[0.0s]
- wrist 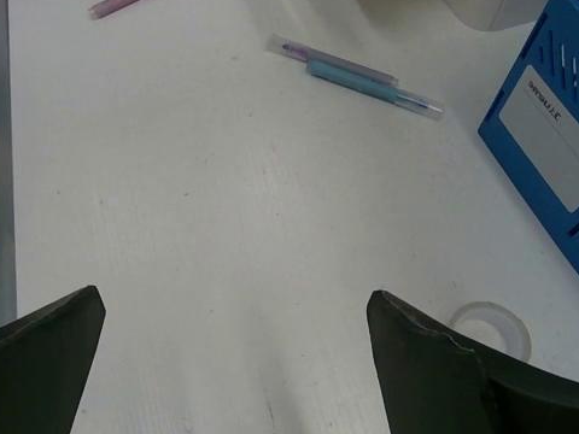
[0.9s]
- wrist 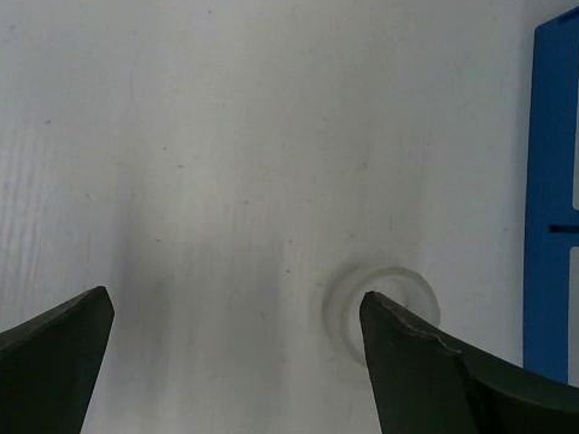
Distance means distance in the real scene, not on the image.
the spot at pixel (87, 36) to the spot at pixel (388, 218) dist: 0.16 metres
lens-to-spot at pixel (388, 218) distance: 0.24 metres
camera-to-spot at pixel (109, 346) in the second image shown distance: 0.20 metres
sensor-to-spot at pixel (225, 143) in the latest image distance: 0.22 metres
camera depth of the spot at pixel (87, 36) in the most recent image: 0.20 metres
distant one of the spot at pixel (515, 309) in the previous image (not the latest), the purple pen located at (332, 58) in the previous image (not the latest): The purple pen located at (332, 58) in the previous image (not the latest)
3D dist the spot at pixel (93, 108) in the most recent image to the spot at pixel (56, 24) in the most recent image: 0.04 metres
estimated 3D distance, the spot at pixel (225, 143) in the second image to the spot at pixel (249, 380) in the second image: 0.11 metres
